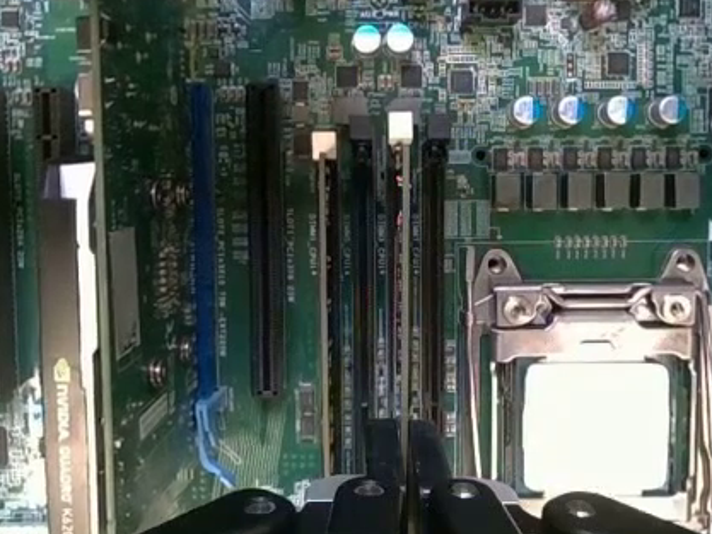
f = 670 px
Which object has the greater depth, the point at x=499, y=500 or the point at x=323, y=432? -> point at x=323, y=432
Can you tell how far the point at x=57, y=50 is from the camera? Give it in cm. -> 19.4
Tell me the distance from the viewpoint to the point at x=455, y=290. Give it in cm. -> 19.9
Taking depth into account, what's the distance between the point at x=57, y=50 and the point at x=630, y=16? Give it in cm. -> 16.9
Estimate the distance from the camera to the point at x=458, y=41. Give it in cm. -> 19.3
Give an estimate of the distance between the point at x=499, y=500 and the point at x=458, y=41. Give it in cm. -> 13.3
Please report the distance between the lens and the point at x=506, y=53. Give it in cm. -> 19.3
depth of the point at x=630, y=16
Give it in cm. -> 19.2
